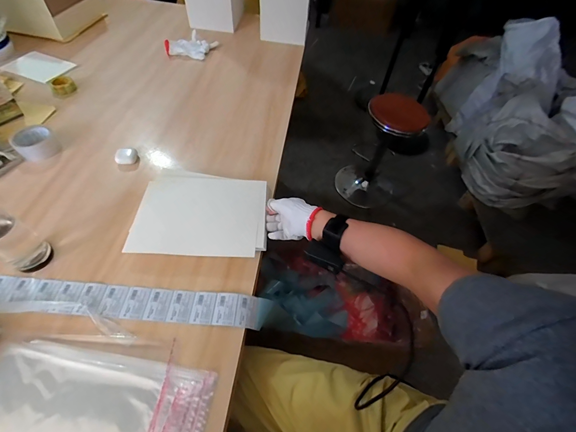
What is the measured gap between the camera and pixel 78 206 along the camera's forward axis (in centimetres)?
65.4

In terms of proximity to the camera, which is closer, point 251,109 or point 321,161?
point 251,109

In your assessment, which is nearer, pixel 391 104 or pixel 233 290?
pixel 233 290

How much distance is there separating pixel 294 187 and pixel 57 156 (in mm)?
1343

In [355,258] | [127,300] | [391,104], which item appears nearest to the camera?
[355,258]

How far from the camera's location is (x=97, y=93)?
88.1 centimetres

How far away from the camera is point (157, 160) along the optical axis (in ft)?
2.44

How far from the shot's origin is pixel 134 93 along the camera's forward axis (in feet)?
2.94

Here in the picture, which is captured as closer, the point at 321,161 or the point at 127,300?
the point at 127,300

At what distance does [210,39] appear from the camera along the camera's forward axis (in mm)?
1143

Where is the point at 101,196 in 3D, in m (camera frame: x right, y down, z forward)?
(-0.444, -0.046, 0.675)

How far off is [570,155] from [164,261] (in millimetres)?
1970

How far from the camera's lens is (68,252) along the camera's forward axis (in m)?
0.58

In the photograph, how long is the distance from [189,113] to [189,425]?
0.77 metres

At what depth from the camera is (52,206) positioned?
644 millimetres

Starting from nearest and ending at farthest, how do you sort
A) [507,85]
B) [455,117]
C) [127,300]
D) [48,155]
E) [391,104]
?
[127,300] → [48,155] → [391,104] → [507,85] → [455,117]

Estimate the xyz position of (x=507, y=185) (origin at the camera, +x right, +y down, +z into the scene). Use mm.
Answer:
(1203, -165, 1555)

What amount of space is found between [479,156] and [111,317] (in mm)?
1830

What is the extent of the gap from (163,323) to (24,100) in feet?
2.84

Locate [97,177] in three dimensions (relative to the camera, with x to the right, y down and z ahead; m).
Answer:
(-0.477, -0.096, 0.709)

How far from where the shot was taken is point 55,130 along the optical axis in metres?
0.76

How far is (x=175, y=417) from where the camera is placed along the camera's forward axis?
0.43 m

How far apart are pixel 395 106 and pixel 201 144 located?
1.05m
